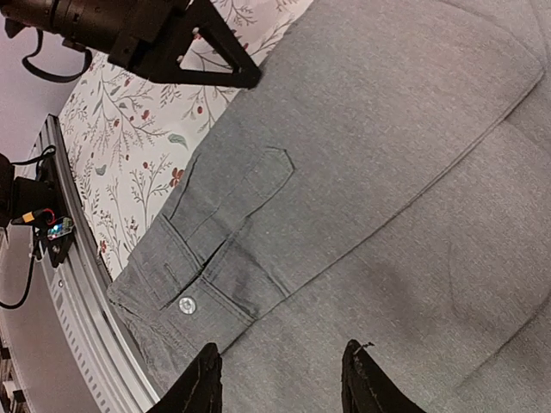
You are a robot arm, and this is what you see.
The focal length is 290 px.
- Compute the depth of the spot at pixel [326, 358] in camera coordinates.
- roughly 16.4 centimetres
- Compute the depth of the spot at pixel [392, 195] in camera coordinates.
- roughly 16.3 centimetres
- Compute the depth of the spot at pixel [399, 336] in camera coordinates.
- roughly 14.8 centimetres
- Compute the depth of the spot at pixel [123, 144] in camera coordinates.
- roughly 28.9 centimetres
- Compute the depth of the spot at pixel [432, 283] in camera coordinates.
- roughly 14.6 centimetres
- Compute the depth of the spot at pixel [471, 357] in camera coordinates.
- roughly 12.8 centimetres
